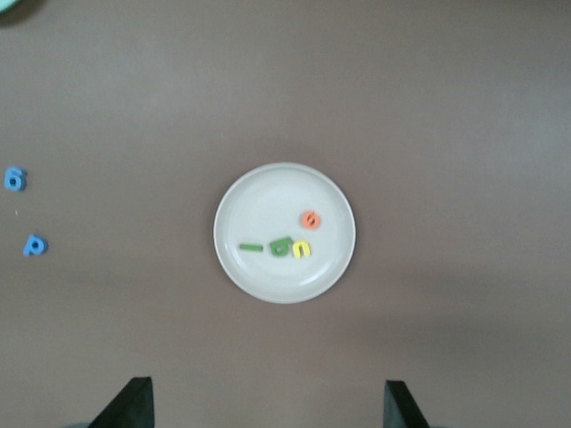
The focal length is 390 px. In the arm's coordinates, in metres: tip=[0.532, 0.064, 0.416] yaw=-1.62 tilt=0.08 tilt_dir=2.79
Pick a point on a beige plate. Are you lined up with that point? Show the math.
Beige plate: at (266, 203)
Going straight down, the gripper lands at: (294, 233)
Offset right in the image ~ -0.039 m
Offset up in the image ~ 0.042 m
Image right, in the arm's axes = (cos(yaw), sin(yaw)) = (cos(-1.62), sin(-1.62)) = (-0.049, -0.999)
Image up, in the arm's axes = (-sin(yaw), cos(yaw)) = (0.999, -0.049)
Move = offset right * image right + offset up * image up = -0.039 * (-0.049, -0.999) + 0.042 * (0.999, -0.049) = (0.044, 0.037) m
Target = tip + move = (0.532, 0.064) + (0.044, 0.037) = (0.576, 0.101) m
Distance to move = sqrt(0.044**2 + 0.037**2) = 0.057 m
Lined up (within 0.02 m)? 0.057 >= 0.02, so no
